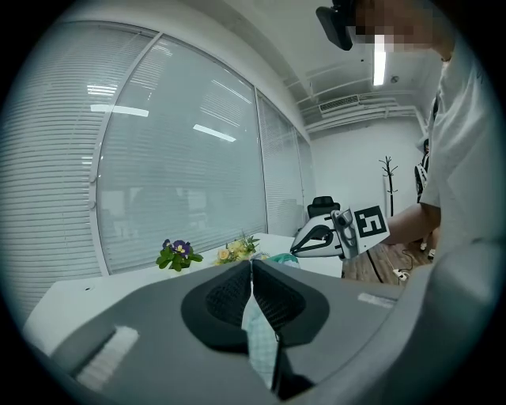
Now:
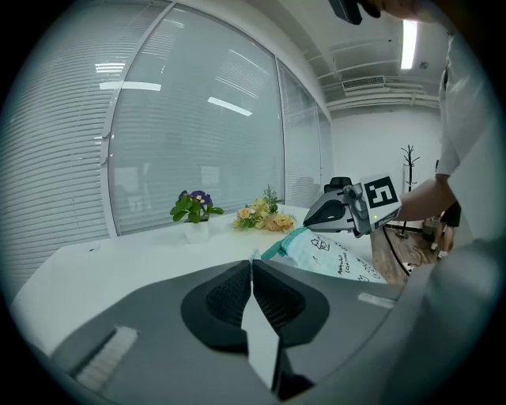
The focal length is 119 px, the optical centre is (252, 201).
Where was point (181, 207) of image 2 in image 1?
[165, 257]
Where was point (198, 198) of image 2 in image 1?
[179, 248]
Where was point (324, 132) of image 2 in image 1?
[303, 154]
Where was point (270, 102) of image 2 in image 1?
[249, 134]
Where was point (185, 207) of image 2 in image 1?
[168, 257]
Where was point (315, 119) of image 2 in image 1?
[294, 143]
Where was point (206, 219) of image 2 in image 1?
[188, 265]
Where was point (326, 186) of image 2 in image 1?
[309, 206]
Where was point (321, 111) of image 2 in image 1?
[300, 135]
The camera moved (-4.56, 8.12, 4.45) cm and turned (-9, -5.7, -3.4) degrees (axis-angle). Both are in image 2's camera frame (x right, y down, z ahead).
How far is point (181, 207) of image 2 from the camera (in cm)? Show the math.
Match in image 1: (165, 257)
Lens distortion: too large to triangulate
Depth by eye ≈ 26.8 cm
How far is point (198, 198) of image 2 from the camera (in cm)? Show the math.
Match in image 1: (179, 248)
Lens distortion: too large to triangulate
Depth by eye ≈ 29.2 cm
